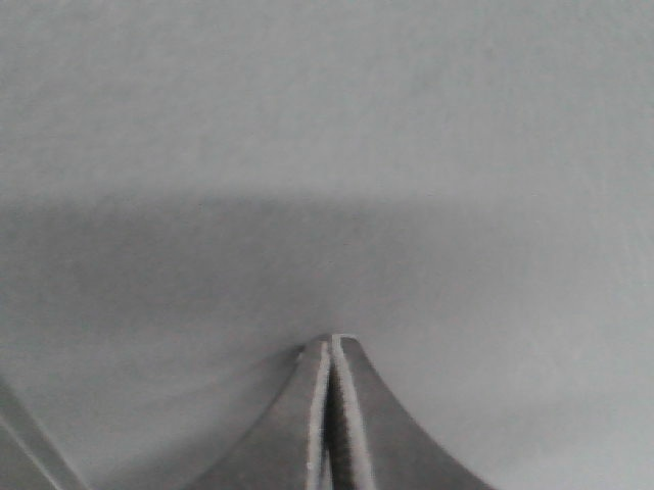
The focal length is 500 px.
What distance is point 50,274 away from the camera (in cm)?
9.7

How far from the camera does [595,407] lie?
0.150 m

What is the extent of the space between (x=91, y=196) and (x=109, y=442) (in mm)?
54

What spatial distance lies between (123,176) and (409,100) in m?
0.059

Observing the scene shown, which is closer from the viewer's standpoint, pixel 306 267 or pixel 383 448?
pixel 383 448

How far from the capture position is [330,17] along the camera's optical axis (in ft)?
0.312

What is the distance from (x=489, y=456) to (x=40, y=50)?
14.8 cm

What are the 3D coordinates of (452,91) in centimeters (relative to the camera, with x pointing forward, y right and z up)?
(10.7, 2.6, 3.0)

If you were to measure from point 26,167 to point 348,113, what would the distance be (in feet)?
0.199

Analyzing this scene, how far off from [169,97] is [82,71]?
15 mm

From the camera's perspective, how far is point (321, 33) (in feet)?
0.313

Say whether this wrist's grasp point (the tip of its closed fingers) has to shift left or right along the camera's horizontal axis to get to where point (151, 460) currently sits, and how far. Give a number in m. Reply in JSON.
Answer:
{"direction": "left", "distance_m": 0.040}

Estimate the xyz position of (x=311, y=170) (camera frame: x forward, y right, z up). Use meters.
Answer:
(0.104, -0.004, 0.013)

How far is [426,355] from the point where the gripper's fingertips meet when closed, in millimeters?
26

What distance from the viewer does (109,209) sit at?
0.315 feet

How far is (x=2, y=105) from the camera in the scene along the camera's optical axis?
0.282 feet

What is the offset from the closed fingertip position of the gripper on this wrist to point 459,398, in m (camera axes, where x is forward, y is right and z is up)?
(0.017, 0.034, -0.012)

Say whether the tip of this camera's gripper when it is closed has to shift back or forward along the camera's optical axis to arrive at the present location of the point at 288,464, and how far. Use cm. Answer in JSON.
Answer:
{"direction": "back", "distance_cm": 5.1}

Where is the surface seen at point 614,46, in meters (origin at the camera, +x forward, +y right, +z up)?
(0.114, 0.064, 0.042)

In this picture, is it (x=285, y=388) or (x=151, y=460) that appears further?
(x=151, y=460)

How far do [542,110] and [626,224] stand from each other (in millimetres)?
42

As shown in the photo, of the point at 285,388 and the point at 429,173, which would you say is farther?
the point at 429,173

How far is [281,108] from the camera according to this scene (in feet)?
0.324

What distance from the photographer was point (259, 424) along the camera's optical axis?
3.08 inches

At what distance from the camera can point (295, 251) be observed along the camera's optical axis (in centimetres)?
10.9
